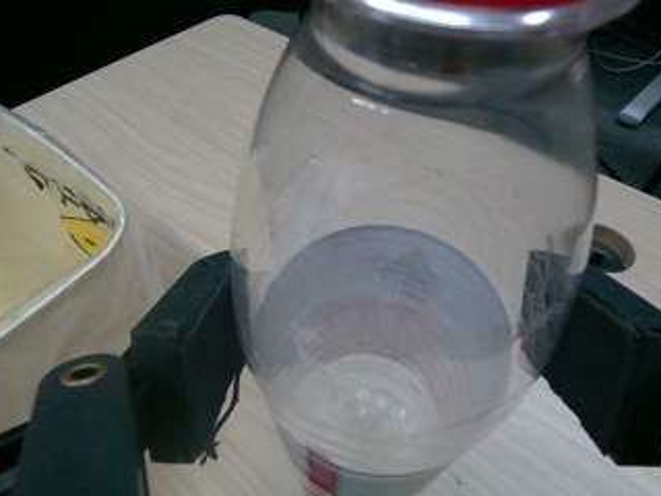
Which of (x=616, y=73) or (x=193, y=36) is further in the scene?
(x=616, y=73)

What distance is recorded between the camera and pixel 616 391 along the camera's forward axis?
0.233ft

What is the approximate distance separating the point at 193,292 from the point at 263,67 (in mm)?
502

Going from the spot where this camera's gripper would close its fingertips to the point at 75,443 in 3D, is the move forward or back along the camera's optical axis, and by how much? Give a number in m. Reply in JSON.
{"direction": "back", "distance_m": 0.060}

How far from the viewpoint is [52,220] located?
27.8 centimetres

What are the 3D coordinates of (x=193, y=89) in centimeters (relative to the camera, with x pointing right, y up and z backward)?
(-15.2, 17.5, -50.2)

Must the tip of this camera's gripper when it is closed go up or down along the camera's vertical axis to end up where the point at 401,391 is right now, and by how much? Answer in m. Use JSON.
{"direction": "down", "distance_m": 0.017}

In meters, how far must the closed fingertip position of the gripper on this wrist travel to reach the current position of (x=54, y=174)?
0.20

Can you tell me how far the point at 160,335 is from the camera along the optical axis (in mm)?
68

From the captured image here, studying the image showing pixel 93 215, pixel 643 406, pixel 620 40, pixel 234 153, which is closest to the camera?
pixel 643 406

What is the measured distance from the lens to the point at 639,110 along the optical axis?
142.2 cm

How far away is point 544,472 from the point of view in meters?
0.25

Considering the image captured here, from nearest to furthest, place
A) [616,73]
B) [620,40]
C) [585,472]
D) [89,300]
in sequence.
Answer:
[89,300]
[585,472]
[616,73]
[620,40]

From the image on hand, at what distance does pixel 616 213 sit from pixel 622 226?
14 millimetres

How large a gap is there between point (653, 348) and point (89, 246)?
0.898ft

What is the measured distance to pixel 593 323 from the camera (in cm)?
7.7

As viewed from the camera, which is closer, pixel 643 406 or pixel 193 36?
pixel 643 406

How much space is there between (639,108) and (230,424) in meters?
1.68

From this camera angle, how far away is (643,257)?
13.38 inches

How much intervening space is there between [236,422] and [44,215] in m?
0.17

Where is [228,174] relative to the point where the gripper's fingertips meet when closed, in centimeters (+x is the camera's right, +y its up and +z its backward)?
(-10.6, 7.3, -30.1)

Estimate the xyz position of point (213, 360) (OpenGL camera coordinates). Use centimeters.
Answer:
(-2.0, -2.0, -7.9)

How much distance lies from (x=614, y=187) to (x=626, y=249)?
6.8 centimetres

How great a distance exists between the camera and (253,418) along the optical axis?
0.27 meters

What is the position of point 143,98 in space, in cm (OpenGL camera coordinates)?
(-20.3, 16.3, -49.4)

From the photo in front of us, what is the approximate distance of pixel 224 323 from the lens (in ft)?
0.27

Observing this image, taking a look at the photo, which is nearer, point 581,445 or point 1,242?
point 581,445
